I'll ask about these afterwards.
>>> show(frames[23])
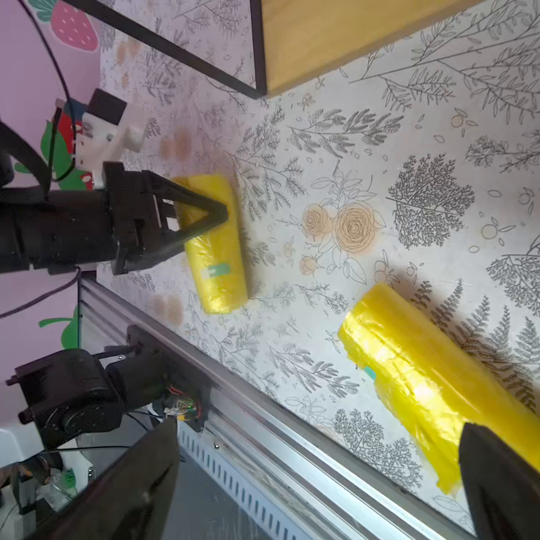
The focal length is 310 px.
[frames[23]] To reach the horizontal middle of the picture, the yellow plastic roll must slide left.
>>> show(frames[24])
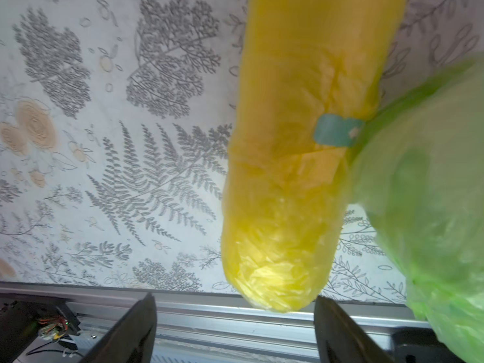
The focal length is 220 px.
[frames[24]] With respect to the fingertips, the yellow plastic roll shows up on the right side of the frame.
